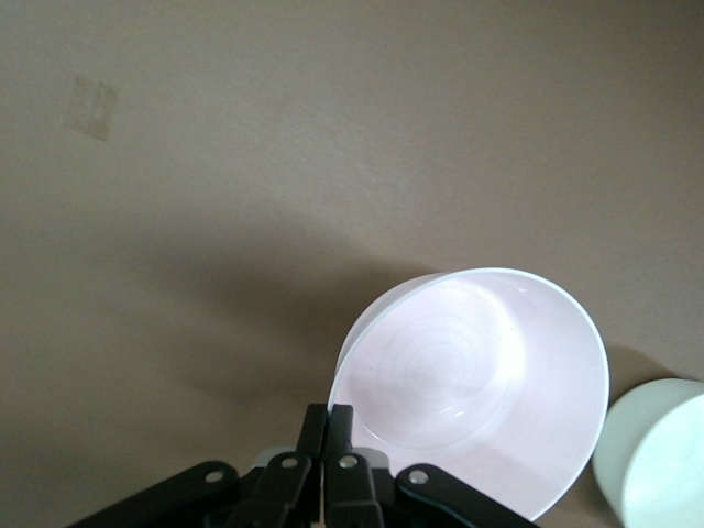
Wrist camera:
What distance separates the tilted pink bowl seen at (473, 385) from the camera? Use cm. 19.4 cm
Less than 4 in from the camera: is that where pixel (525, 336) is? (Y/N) N
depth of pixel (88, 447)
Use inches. 9.8 in
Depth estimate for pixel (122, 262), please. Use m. 0.238 m
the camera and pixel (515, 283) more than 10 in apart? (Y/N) N
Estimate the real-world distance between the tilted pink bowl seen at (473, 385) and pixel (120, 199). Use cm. 20.9 cm
